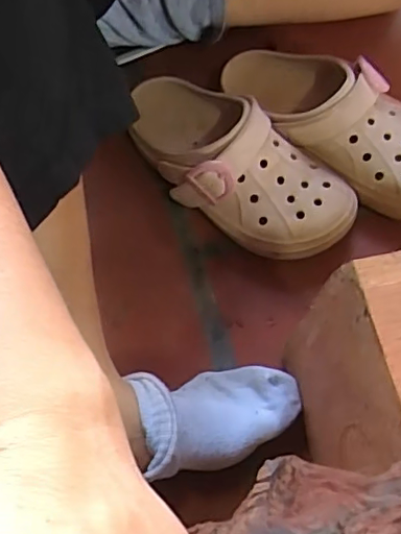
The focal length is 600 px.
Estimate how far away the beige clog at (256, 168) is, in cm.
55.5
